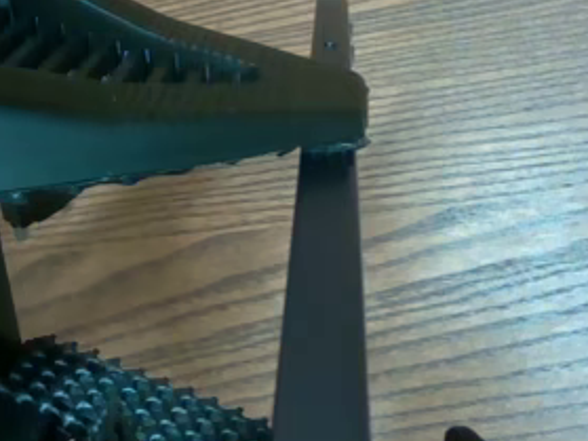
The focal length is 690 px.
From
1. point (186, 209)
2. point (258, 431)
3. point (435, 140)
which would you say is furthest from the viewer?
point (186, 209)

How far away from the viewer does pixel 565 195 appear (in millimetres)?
264

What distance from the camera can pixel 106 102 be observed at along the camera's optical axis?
0.265ft

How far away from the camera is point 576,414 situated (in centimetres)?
24.7

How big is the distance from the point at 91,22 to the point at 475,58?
0.213 m

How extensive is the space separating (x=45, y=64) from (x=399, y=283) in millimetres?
195

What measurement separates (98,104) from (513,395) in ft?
0.713

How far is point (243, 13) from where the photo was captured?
317 mm

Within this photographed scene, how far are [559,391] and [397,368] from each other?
6.0cm

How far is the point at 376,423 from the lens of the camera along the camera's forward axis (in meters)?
0.265

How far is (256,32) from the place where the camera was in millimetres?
313

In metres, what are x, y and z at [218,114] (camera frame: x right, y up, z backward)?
(-0.010, 0.013, -0.087)

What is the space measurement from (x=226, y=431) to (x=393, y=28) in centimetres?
20.7

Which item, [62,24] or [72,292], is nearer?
[62,24]

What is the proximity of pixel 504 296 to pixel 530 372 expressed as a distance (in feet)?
0.096

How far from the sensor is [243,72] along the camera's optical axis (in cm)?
10.2

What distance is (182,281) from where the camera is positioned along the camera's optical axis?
29.7 cm

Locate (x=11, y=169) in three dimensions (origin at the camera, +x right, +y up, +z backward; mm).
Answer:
(-32, 6, -77)

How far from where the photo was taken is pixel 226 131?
0.287ft

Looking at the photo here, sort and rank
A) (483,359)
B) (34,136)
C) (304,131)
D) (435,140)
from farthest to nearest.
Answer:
1. (435,140)
2. (483,359)
3. (304,131)
4. (34,136)

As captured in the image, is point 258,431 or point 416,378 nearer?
point 258,431

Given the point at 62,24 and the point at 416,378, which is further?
the point at 416,378

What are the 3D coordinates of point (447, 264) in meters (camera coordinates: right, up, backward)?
(0.061, -0.017, -0.270)
